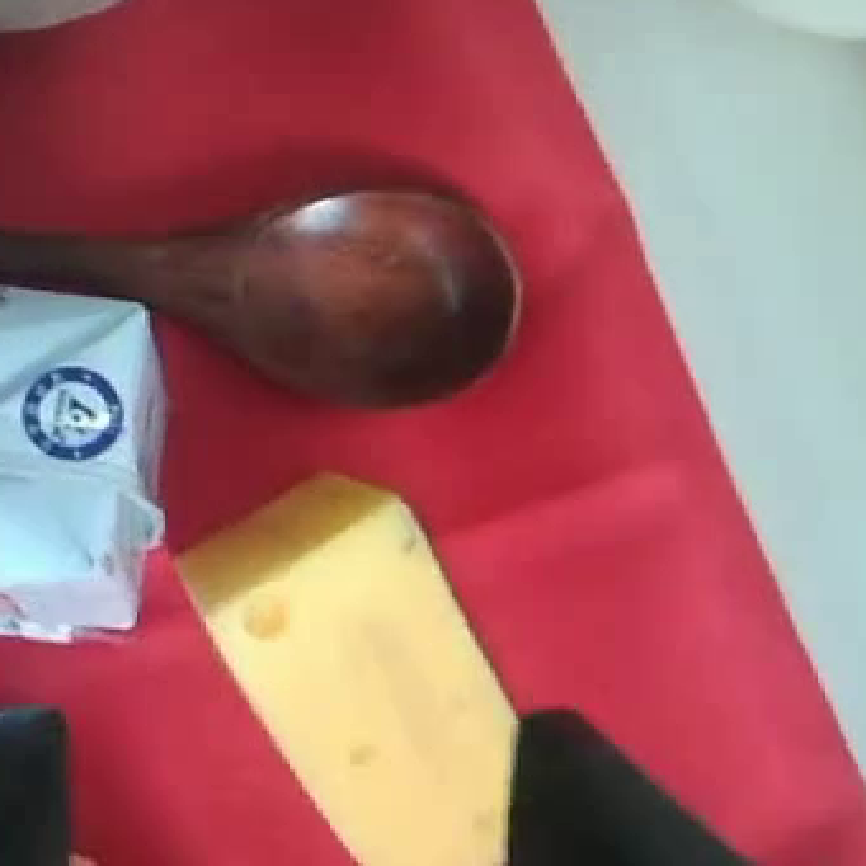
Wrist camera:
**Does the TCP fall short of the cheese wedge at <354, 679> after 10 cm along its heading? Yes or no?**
no

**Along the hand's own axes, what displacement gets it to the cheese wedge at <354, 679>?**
1.0 cm to the right, 2.3 cm down, 6.1 cm forward

